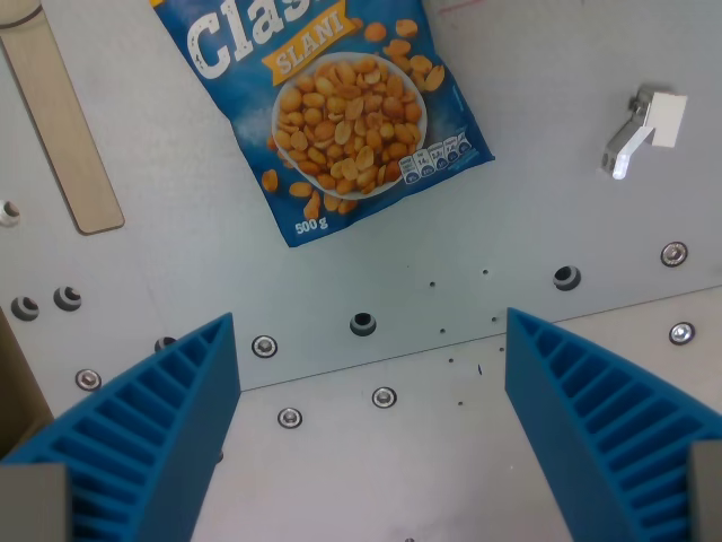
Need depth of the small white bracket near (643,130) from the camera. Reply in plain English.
The small white bracket near (643,130) has a depth from the camera of 33.1 centimetres.

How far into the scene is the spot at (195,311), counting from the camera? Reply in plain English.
Seen from the camera, the spot at (195,311) lies at a depth of 37.8 centimetres.

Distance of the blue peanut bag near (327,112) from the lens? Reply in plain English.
The z-distance from the camera to the blue peanut bag near (327,112) is 32.3 centimetres.

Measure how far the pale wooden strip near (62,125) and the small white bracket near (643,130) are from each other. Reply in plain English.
distance from the pale wooden strip near (62,125) to the small white bracket near (643,130) is roughly 28.1 centimetres

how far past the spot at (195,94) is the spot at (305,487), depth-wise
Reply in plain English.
Relative to the spot at (195,94), the spot at (305,487) is further back by 10.3 centimetres.

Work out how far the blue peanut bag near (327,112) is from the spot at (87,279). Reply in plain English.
As the crow flies, the blue peanut bag near (327,112) to the spot at (87,279) is 16.0 centimetres.

